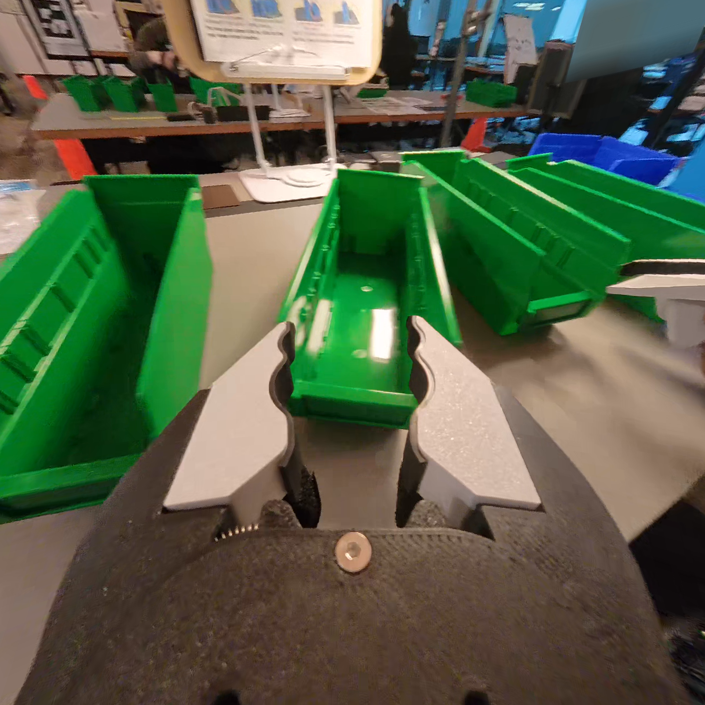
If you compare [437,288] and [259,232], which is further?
[259,232]

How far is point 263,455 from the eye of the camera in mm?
71

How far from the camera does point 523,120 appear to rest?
3789mm

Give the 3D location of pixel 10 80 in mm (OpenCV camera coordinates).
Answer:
(-4884, -3873, 4219)

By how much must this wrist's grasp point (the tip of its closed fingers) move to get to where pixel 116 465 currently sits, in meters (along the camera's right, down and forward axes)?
(-0.128, 0.077, 0.008)

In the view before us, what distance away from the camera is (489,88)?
2.049m

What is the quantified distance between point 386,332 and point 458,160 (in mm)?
320

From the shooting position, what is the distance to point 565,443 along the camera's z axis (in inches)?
9.59

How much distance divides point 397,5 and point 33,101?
15.624 feet

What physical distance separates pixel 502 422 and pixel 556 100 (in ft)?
7.427

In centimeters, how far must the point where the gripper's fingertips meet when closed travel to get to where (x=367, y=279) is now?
23.3

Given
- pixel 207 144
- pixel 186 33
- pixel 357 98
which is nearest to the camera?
pixel 186 33

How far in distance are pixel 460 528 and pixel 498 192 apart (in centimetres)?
43.6

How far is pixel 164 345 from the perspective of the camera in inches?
6.60

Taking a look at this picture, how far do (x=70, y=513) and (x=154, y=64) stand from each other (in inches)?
88.86

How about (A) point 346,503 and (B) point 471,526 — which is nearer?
(B) point 471,526

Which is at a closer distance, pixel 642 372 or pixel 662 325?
pixel 642 372

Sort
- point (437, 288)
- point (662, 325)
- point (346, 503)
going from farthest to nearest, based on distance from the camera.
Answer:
point (662, 325), point (437, 288), point (346, 503)

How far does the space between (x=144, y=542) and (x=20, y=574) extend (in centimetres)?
20.6

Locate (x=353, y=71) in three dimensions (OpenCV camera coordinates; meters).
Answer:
(0.002, -0.508, 0.534)

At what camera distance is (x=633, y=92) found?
1.594 m

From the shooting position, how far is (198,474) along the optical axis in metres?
0.067

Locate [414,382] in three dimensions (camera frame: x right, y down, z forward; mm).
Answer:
(23, 11, 109)

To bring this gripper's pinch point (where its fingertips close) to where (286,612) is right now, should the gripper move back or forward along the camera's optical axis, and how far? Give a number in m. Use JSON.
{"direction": "back", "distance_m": 0.109}

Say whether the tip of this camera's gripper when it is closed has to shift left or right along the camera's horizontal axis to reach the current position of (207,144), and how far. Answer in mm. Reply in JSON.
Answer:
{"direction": "left", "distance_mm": 717}

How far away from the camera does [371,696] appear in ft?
0.121

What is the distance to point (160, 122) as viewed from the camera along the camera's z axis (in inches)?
51.90
